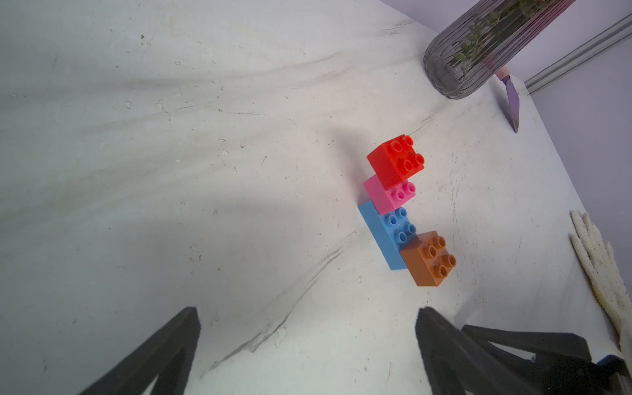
Input: How much is the distance from the square pink brick at column 386, row 197 to the long light-blue studded brick at column 382, row 232 in cm?
Output: 3.5
Input: What distance separates the long light-blue studded brick at column 382, row 232 from the camera in cm?
Output: 19.9
Input: Could you estimate how far the square orange-brown brick at column 428, row 260 is from the camera in cm?
Output: 17.7
Input: Is the distance from the camera to the spot at pixel column 124, row 87 greater than the distance to the spot at pixel column 345, row 117? (yes/no)
Output: no
Input: Looking at this photo, what's the depth of the square pink brick at column 386, row 197 in cm?
Output: 18.2
Input: If I'm looking through this camera, how far away is the spot at pixel column 416, row 96 in cm?
Output: 32.8
Input: The spot at pixel column 275, row 154 — depth in cm?
Output: 19.3
Input: How far is the square red brick at column 393, row 161 from me, looking through this camera in cm?
Output: 17.1
